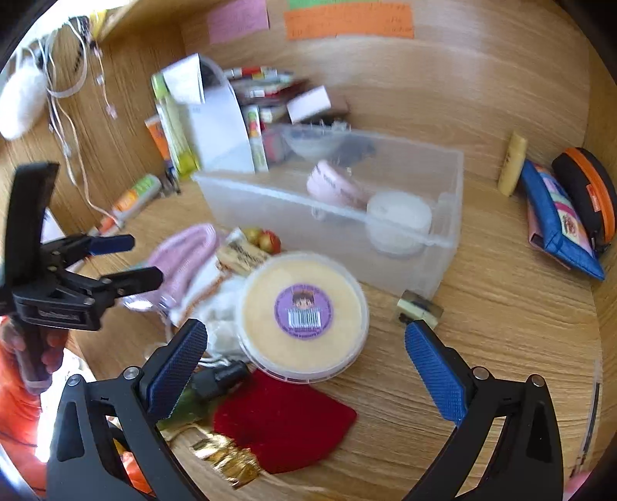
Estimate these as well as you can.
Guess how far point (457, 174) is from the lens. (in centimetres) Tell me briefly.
Looking through the camera, point (457, 174) is about 16.7 cm away.
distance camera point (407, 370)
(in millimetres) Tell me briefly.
Point (407, 370) lies at roughly 145 mm from the camera.
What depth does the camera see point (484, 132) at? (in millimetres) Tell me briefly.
Point (484, 132) lies at roughly 252 mm from the camera.
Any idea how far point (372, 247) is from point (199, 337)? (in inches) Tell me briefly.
Point (372, 247) and point (199, 337) sit about 4.8 in from each other.
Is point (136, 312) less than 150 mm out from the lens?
Nope
